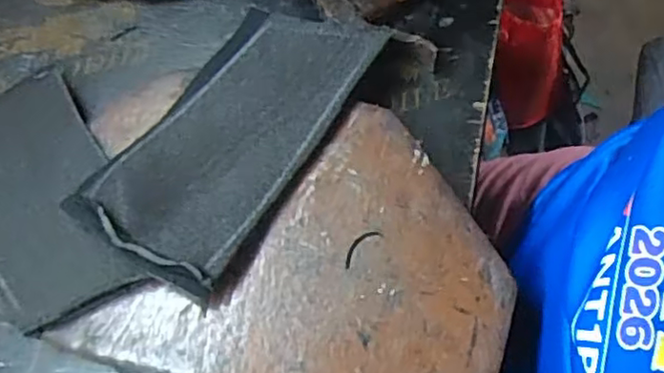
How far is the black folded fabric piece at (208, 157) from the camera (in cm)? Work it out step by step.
Endpoints: (336, 21), (152, 275)
Real span ≈ 17.8 cm
Span in pixels = √((336 − 152)² + (275 − 21)²) = 314 px
Focal length ≈ 640 px
Depth = focal length × real span ÷ span in pixels = 640 × 17.8 ÷ 314 = 36.3 cm
